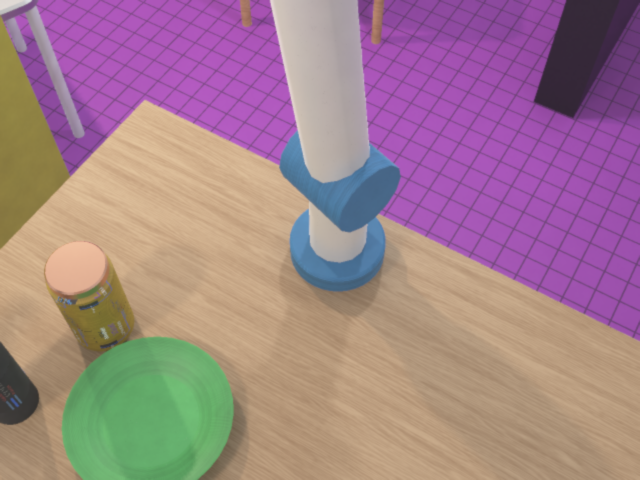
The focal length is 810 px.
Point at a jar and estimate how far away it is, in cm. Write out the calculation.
Position in the image: (89, 295)
Endpoints: (60, 310), (119, 280)
Size in the image = √((119 - 60)² + (310 - 280)²) = 66 px
Real size ≈ 7.5 cm
Depth = focal length × real size / size in the image = 810 × 7.5 / 66 = 92.0 cm
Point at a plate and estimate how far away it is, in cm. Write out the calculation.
Position in the image: (148, 413)
Endpoints: (64, 408), (232, 408)
Size in the image = 232 - 64 = 168 px
Real size ≈ 20.4 cm
Depth = focal length × real size / size in the image = 810 × 20.4 / 168 = 98.4 cm
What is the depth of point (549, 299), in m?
1.09
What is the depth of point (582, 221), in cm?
197.8
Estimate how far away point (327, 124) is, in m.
0.82
